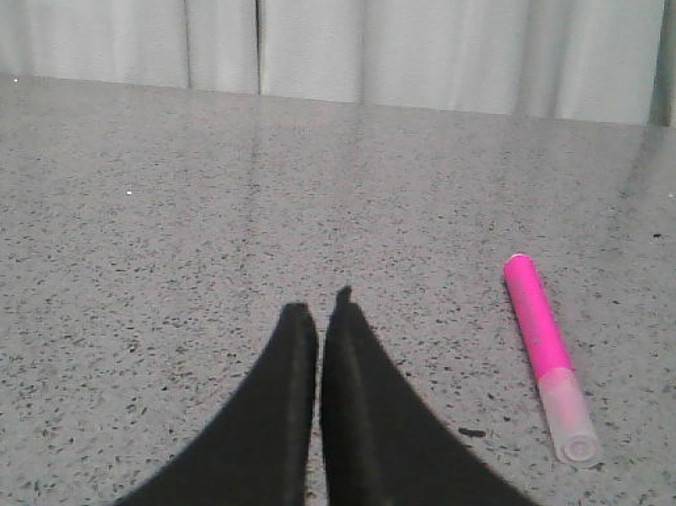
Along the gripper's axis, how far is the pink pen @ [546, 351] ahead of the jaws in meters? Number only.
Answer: 0.122
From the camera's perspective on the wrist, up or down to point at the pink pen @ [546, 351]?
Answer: down
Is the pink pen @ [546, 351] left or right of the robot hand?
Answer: right
